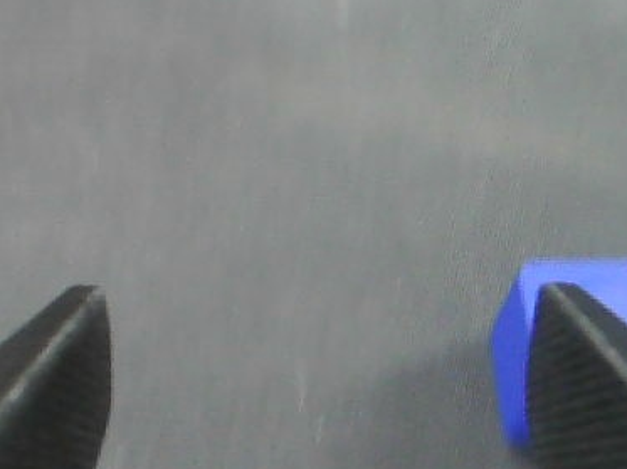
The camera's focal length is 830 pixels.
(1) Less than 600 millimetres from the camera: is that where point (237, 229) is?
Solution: yep
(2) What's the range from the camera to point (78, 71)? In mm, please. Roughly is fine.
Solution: The camera is 431 millimetres from point (78, 71).
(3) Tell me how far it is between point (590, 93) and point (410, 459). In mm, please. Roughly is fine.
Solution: Straight line: 209 millimetres.
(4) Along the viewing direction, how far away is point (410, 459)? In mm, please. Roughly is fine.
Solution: Close to 340 millimetres.
